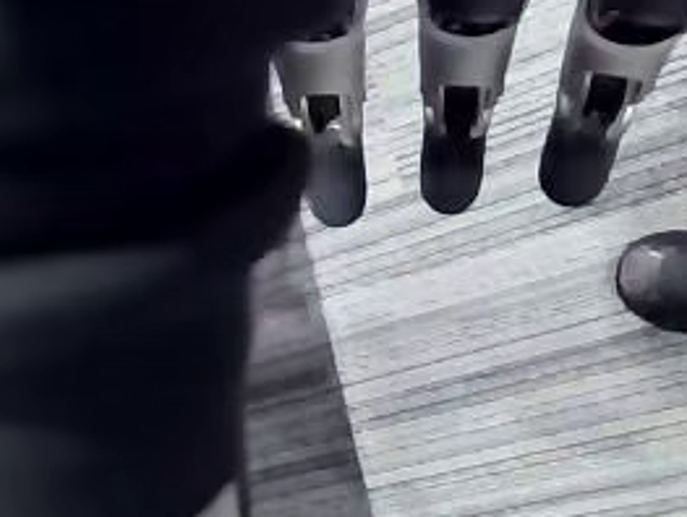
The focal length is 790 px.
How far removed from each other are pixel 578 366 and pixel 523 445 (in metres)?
0.072

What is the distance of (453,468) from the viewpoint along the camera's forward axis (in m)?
0.590

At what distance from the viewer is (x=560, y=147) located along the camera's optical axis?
15.9cm

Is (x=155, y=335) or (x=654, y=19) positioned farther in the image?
(x=654, y=19)

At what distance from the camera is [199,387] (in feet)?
0.218

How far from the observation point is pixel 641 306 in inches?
20.47

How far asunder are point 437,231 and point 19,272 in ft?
1.825

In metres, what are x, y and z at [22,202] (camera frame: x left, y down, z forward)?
(0.020, -0.003, 0.052)

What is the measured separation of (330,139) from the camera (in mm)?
145

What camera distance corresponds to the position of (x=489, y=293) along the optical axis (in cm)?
58.4

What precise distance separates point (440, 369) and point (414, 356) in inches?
0.92

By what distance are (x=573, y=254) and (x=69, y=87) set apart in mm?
541

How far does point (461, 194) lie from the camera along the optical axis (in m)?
0.182

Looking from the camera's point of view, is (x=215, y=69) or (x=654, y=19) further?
(x=654, y=19)

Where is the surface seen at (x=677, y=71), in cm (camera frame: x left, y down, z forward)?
(-22.6, -12.6, 52.5)

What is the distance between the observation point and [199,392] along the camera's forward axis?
6.7cm

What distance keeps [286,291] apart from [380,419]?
0.431 feet

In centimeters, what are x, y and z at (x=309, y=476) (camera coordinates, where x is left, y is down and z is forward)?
(2.8, 17.9, 64.1)

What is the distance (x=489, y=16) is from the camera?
11.2 centimetres

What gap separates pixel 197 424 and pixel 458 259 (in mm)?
537

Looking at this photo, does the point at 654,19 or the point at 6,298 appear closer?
the point at 6,298
